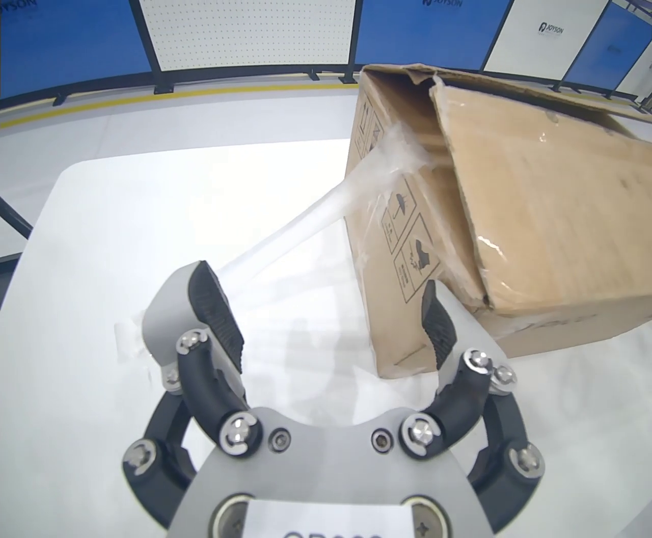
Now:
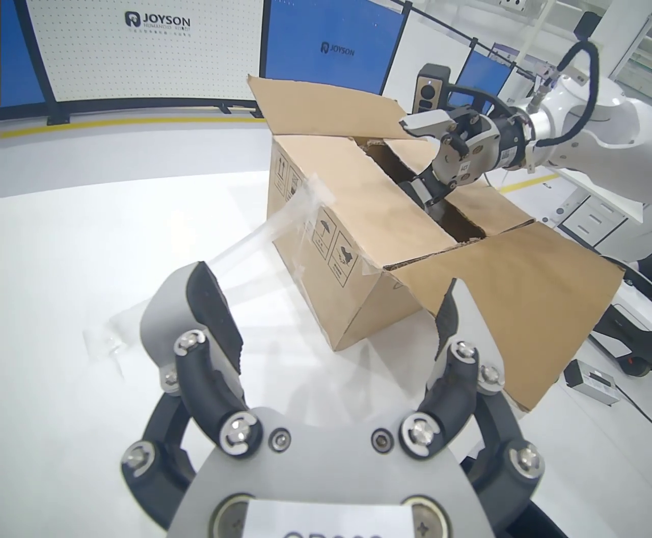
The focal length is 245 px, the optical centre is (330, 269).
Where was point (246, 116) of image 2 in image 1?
[334, 82]
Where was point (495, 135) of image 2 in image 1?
out of view
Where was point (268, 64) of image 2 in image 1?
[361, 24]
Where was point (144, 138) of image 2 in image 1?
[235, 107]
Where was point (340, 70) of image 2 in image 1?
[444, 25]
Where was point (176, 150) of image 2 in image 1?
[263, 118]
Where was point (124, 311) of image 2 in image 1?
hidden
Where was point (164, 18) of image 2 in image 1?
out of view
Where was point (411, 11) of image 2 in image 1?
out of view
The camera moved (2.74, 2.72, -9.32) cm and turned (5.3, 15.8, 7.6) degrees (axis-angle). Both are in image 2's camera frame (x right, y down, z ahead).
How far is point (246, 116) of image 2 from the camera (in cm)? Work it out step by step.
In image 1: (334, 82)
Lens distortion: small
Corrected for the turn = (334, 82) rotated by (-5.3, -15.8, -7.6) degrees = (244, 113)
Shift in y = 113 − 116 = -3 px, too small to triangulate
Estimated depth ≈ 222.6 cm
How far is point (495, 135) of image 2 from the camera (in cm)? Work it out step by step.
In image 1: out of view, so can't triangulate
Estimated depth ≈ 23.5 cm
